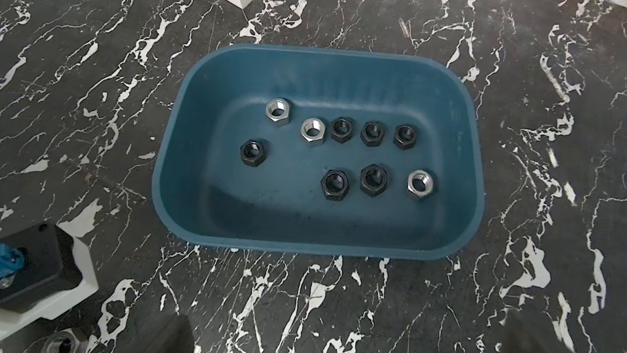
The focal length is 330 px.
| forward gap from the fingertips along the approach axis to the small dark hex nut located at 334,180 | 7.8 inches. |
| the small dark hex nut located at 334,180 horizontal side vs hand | Left. |
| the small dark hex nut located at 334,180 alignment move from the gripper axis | 0.6 inches left; 3.2 inches down. |
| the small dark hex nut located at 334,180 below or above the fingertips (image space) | Above. |
